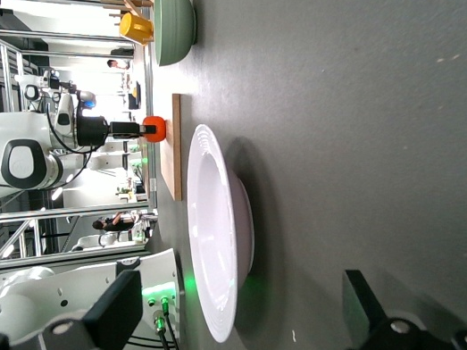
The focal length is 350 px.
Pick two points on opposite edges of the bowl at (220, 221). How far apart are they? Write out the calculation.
True size ≈ 17.5 cm
Opposite edges: (216, 139), (226, 339)
Size in pixels = √((226 − 216)² + (339 − 139)²) = 200 px
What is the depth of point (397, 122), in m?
0.15
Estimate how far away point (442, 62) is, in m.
0.13
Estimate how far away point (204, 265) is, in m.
0.42
